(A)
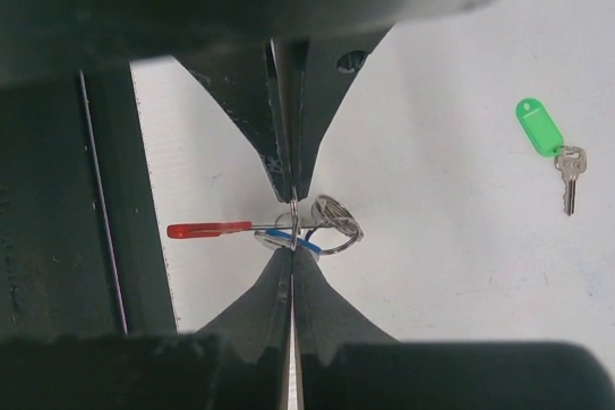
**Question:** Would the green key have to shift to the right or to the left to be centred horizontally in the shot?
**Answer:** left

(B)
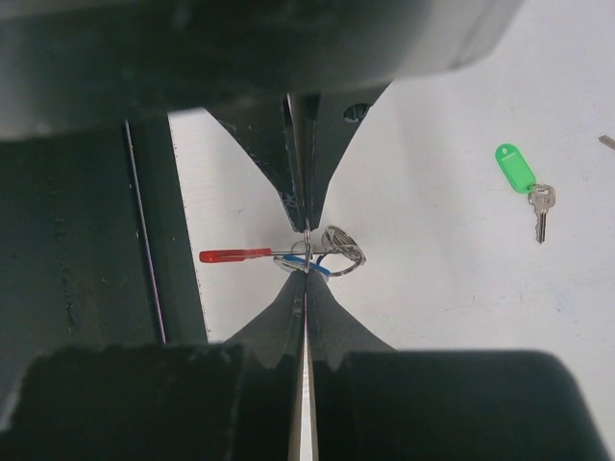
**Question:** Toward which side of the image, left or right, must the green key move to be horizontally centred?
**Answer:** left

